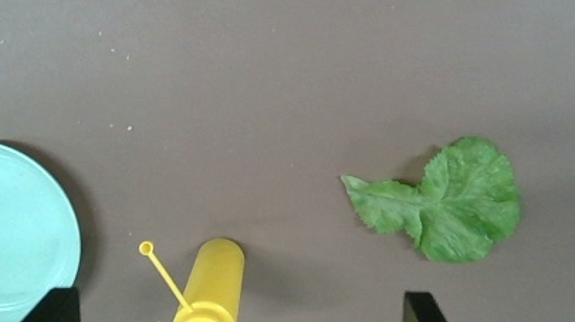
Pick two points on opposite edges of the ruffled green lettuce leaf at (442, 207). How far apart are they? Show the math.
Real span ≈ 14.2 cm
Opposite edges: (374, 230), (515, 184)
Apparent span = √((515 − 374)² + (230 − 184)²) = 148 px
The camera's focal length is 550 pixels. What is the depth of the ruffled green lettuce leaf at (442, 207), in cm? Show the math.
Distance from the camera = focal length × real span / apparent span = 550 × 14.2 / 148 = 52.8 cm
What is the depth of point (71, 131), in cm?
53.8
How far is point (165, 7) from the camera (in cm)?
52.0
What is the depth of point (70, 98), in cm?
53.4
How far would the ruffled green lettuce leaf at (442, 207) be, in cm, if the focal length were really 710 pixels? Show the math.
Distance from the camera = focal length × real span / apparent span = 710 × 14.2 / 148 = 68.1 cm
